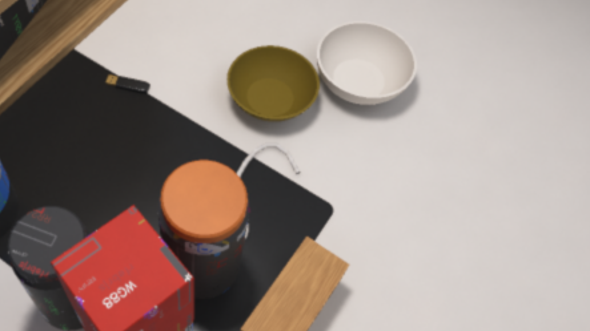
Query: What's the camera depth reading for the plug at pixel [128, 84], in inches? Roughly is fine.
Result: 28
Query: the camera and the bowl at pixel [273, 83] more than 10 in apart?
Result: Yes.
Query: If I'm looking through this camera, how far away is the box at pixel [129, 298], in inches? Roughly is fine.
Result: 16
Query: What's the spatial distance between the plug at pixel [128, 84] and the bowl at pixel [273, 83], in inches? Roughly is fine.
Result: 7
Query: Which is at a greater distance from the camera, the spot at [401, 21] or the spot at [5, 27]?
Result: spot at [401, 21]
